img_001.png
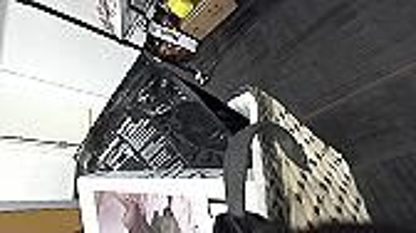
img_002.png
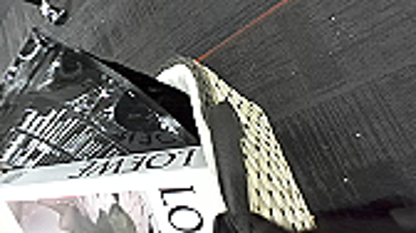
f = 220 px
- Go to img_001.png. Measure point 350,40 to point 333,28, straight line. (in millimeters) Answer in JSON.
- {"answer_mm": 95}
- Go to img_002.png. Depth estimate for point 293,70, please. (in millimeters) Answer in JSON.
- {"answer_mm": 503}
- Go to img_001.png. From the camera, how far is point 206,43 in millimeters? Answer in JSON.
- {"answer_mm": 1548}
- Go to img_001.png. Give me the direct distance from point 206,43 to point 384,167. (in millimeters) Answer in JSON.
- {"answer_mm": 1237}
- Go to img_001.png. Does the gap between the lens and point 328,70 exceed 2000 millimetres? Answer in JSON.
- {"answer": false}
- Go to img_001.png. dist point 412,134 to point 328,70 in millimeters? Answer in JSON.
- {"answer_mm": 353}
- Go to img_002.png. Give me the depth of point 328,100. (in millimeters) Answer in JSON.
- {"answer_mm": 468}
